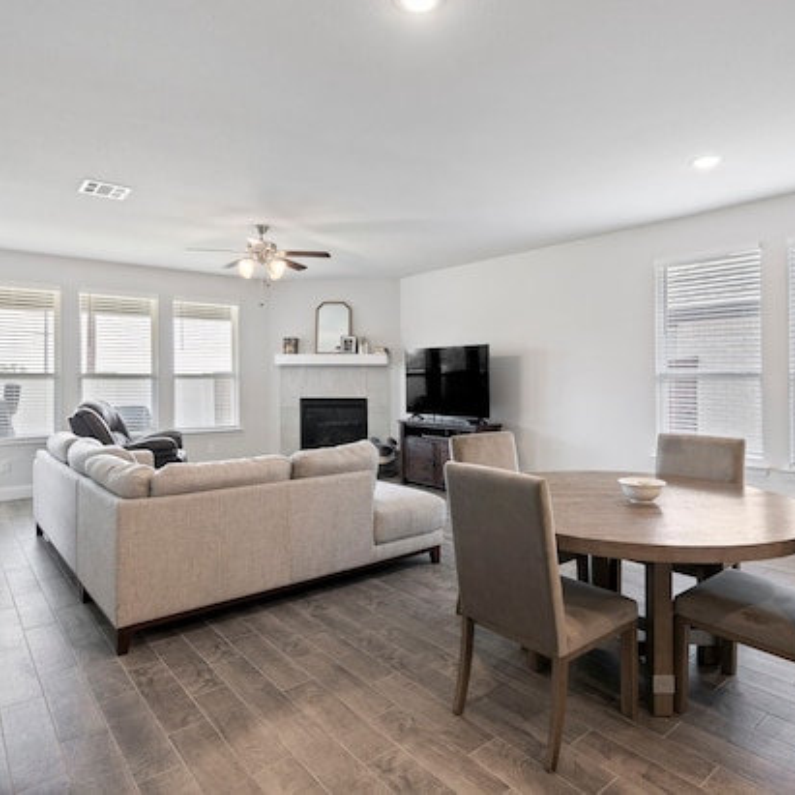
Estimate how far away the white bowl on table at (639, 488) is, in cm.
241.2
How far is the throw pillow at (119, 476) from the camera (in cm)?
279.9
